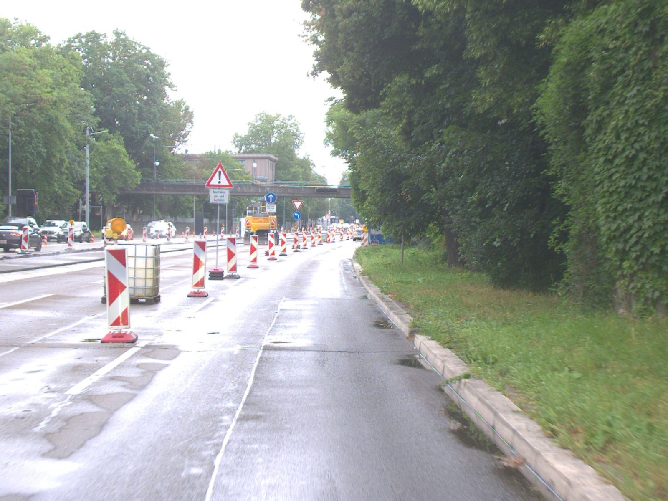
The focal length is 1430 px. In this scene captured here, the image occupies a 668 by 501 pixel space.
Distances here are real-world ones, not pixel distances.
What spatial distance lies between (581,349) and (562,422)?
5311mm

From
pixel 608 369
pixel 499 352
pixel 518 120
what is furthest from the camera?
pixel 518 120

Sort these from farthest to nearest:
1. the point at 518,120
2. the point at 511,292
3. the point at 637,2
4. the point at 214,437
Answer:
the point at 518,120 → the point at 511,292 → the point at 637,2 → the point at 214,437

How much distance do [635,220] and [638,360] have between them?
5.79m

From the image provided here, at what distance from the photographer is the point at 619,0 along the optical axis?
20.4m

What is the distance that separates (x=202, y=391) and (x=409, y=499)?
5382 millimetres

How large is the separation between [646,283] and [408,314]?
16.4 ft

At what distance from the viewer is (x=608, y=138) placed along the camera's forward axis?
19437 millimetres

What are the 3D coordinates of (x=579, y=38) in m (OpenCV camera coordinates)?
(3.37, -2.89, 19.64)

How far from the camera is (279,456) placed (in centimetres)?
943

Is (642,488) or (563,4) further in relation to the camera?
(563,4)

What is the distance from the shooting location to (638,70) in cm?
1872

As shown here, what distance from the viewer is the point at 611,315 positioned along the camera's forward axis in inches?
676

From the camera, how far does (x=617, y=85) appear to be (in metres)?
19.3

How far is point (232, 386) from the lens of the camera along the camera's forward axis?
43.6 ft

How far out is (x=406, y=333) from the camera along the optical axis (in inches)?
782

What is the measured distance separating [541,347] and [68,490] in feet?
22.5

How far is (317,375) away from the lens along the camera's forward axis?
14354 mm

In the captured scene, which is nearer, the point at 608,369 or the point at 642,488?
the point at 642,488

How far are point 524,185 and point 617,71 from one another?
279 inches

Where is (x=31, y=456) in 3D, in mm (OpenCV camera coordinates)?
(-1963, 1329, 9262)

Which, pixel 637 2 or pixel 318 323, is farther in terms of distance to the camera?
pixel 318 323

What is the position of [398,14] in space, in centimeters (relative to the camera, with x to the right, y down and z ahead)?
(123, -453, 2763)
